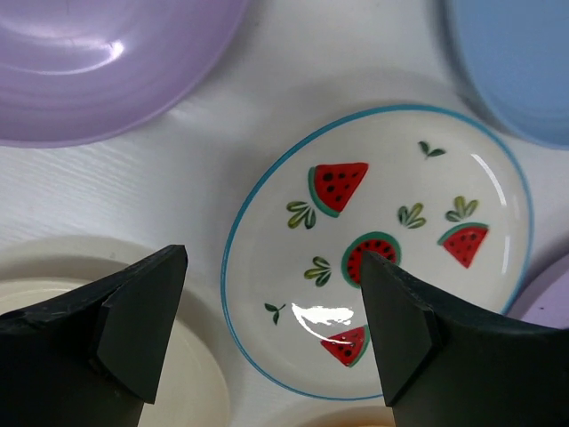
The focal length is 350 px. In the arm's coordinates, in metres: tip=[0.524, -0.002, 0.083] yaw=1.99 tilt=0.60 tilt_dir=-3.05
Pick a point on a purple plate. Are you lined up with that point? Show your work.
Purple plate: pixel (92, 68)
Spot straight below the gripper: (253, 214)
Offset right in the picture ≈ -0.076 m
Offset up in the picture ≈ 0.078 m
Picture right, in the arm's axes = (cos(yaw), sin(yaw)) = (cos(1.99), sin(1.99)) = (-0.407, 0.913)
Picture up, in the arm's axes = (-sin(yaw), cos(yaw)) = (-0.913, -0.407)
Move = offset right × picture right + offset up × picture up = -0.076 × (-0.407, 0.913) + 0.078 × (-0.913, -0.407) = (-0.040, -0.101) m
Target = tip + move = (0.524, -0.002) + (-0.040, -0.101) = (0.484, -0.103) m
Length of the move = √((-0.040)² + (-0.101)²) = 0.109 m
Lined up (within 0.02 m)? 0.109 ≥ 0.02, so no
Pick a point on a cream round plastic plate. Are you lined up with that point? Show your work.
Cream round plastic plate: pixel (413, 184)
Spot straight below the gripper: (253, 214)
Offset right in the picture ≈ 0.101 m
Offset up in the picture ≈ 0.014 m
Picture right, in the arm's axes = (cos(yaw), sin(yaw)) = (cos(1.99), sin(1.99)) = (-0.407, 0.913)
Picture up, in the arm's axes = (-sin(yaw), cos(yaw)) = (-0.913, -0.407)
Move = offset right × picture right + offset up × picture up = 0.101 × (-0.407, 0.913) + 0.014 × (-0.913, -0.407) = (-0.054, 0.087) m
Target = tip + move = (0.524, -0.002) + (-0.054, 0.087) = (0.470, 0.085) m
Length of the move = √((-0.054)² + 0.087²) = 0.102 m
Lined up (within 0.02 m)? 0.102 ≥ 0.02, so no
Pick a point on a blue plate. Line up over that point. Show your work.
Blue plate: pixel (510, 42)
Spot straight below the gripper: (253, 214)
Offset right in the picture ≈ 0.144 m
Offset up in the picture ≈ 0.096 m
Picture right, in the arm's axes = (cos(yaw), sin(yaw)) = (cos(1.99), sin(1.99)) = (-0.407, 0.913)
Picture up, in the arm's axes = (-sin(yaw), cos(yaw)) = (-0.913, -0.407)
Move = offset right × picture right + offset up × picture up = 0.144 × (-0.407, 0.913) + 0.096 × (-0.913, -0.407) = (-0.146, 0.092) m
Target = tip + move = (0.524, -0.002) + (-0.146, 0.092) = (0.378, 0.090) m
Length of the move = √((-0.146)² + 0.092²) = 0.173 m
Lined up before the move (within 0.02 m)? 0.173 ≥ 0.02, so no
